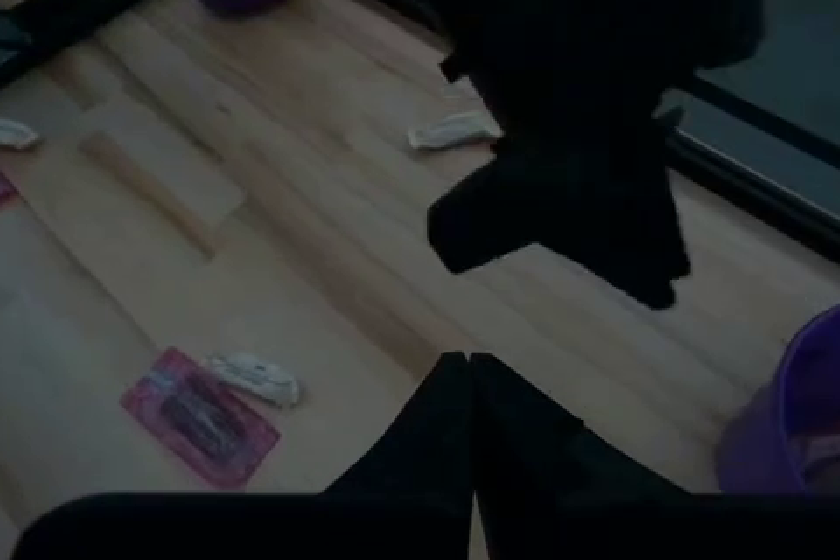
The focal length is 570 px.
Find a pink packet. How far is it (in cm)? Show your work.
Location: (189, 410)
Opposite edges: (175, 450), (228, 388)
Size in pixels = sqrt((228 - 175)**2 + (450 - 388)**2) = 82 px
True size ~ 5.3 cm
Depth = focal length * true size / size in pixels = 570 * 5.3 / 82 = 36.8 cm
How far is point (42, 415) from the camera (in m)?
0.406
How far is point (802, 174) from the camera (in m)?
1.432
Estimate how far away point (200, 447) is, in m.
0.386
